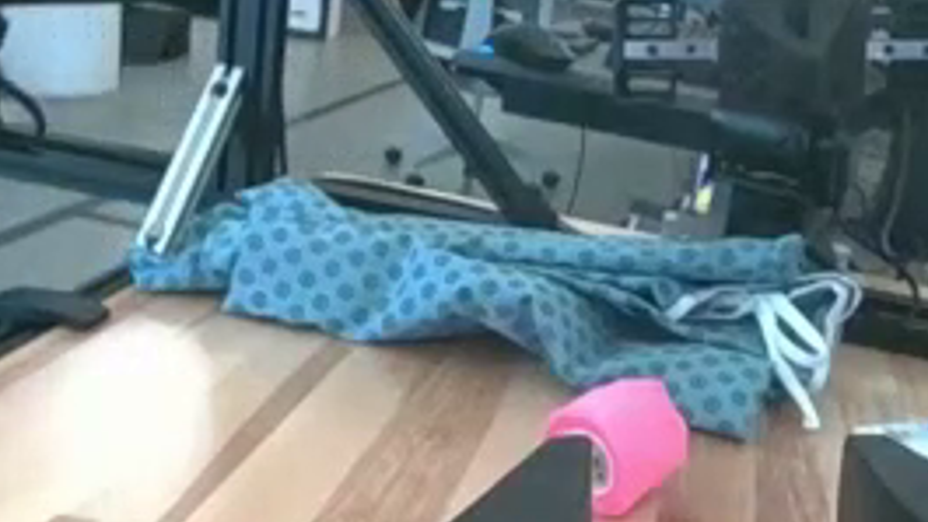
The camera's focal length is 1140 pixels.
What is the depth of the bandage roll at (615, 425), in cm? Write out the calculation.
Actual span ≈ 5.1 cm
Edges: (592, 389), (653, 487)
Span in pixels = √((653 - 592)² + (487 - 389)²) = 115 px
Depth = focal length · actual span / span in pixels = 1140 · 5.1 / 115 = 50.6 cm
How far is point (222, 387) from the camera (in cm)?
55.0
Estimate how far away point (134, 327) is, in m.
0.60
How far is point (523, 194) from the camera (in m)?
0.77
